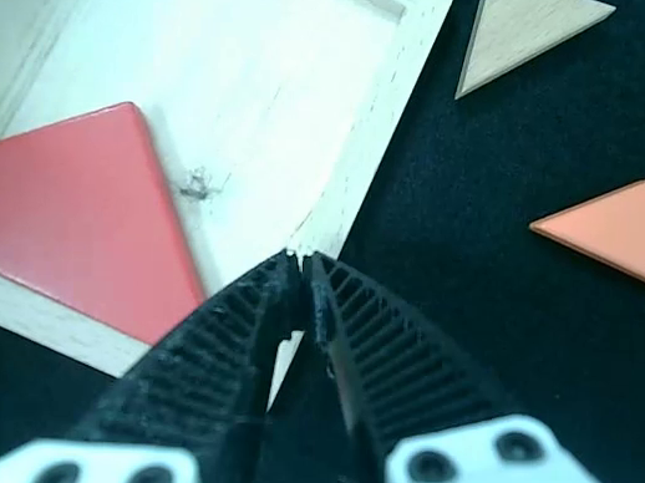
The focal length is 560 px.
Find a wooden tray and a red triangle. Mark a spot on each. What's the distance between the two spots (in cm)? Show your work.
Wooden tray: at (384, 115), depth ≈ 15.2 cm
Red triangle: at (66, 214), depth ≈ 14.4 cm
Gap in the image plane ≈ 8.5 cm
Depth gap = 15.2 - 14.4 = 0.8 cm
Straight-line distance = √(gap in the image plane² + depth gap²) = √(8.5² + 0.8²) = 8.5 cm
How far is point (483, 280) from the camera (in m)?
0.153
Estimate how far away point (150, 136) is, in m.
0.149
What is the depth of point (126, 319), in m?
0.144
